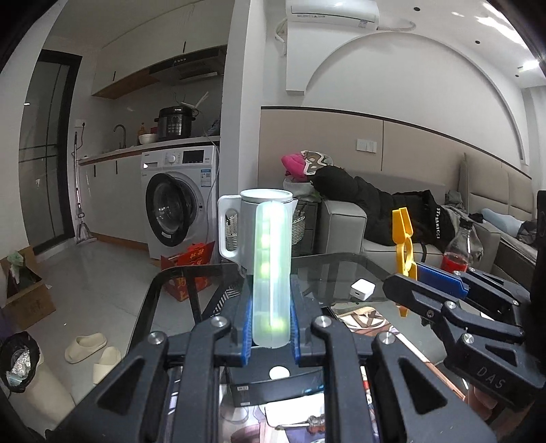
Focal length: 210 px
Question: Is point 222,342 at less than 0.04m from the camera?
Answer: no

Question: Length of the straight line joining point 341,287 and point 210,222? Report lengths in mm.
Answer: 979

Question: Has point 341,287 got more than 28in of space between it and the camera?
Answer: no

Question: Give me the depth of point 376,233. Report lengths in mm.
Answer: 1004

